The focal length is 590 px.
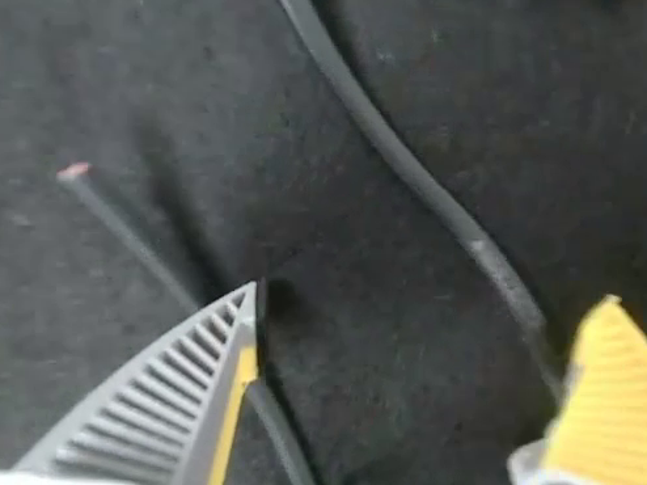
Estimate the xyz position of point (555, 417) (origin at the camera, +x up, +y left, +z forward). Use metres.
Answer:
(-0.037, -0.049, 0.130)

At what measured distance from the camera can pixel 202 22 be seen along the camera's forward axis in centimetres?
10.7

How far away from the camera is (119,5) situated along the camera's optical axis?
0.105 meters

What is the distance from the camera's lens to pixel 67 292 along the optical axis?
0.118 meters

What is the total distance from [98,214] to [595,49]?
0.099 metres

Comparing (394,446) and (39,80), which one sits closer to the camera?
(39,80)

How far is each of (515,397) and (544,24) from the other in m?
0.075

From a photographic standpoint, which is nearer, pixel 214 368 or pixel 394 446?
pixel 214 368

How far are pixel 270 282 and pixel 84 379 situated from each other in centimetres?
4.4

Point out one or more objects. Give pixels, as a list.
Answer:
- black cable [387,144]

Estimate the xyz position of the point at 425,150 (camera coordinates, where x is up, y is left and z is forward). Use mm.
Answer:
(18, -19, 115)

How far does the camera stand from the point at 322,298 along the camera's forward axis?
0.121 metres

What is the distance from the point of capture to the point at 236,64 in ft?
0.357

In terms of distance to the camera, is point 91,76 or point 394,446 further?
point 394,446

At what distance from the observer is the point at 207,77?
0.358 ft

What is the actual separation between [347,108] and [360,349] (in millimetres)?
49

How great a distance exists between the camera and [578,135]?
0.379ft

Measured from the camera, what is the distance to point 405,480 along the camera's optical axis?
133 mm
